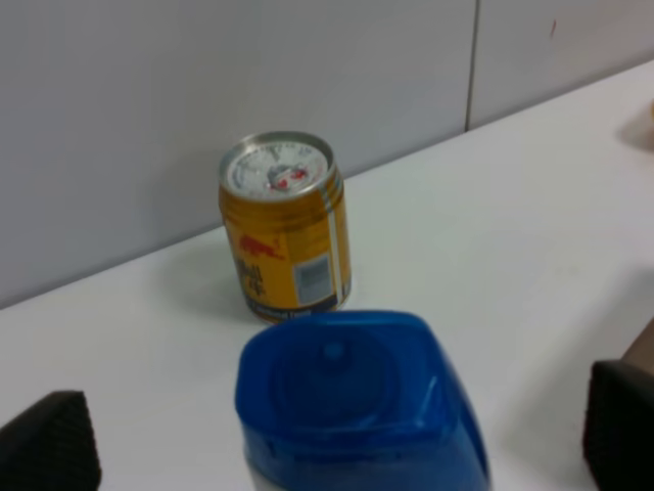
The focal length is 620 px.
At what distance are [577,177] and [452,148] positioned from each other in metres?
0.109

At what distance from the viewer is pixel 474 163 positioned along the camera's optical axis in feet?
1.757

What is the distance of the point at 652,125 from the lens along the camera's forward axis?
56.6 centimetres

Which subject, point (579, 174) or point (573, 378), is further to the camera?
point (579, 174)

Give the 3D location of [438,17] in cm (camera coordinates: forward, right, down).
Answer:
(49.2, 8.9, -17.5)

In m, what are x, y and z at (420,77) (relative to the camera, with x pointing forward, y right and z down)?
(0.519, 0.079, -0.136)

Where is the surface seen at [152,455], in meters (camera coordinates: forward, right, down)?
(0.318, -0.088, 0.109)

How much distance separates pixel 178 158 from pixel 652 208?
348 mm

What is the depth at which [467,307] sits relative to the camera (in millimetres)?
396

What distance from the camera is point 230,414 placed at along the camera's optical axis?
1.114 ft

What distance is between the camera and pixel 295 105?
46.6 centimetres

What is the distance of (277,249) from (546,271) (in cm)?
18.9

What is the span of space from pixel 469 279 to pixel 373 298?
0.067 m

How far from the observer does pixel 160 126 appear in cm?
41.5

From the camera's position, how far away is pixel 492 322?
1.261 ft

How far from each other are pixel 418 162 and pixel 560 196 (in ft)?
0.399

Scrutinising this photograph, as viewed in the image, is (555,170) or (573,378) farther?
(555,170)

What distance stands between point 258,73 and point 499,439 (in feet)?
0.919

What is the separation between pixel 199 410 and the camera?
34.3cm

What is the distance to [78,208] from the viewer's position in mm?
407
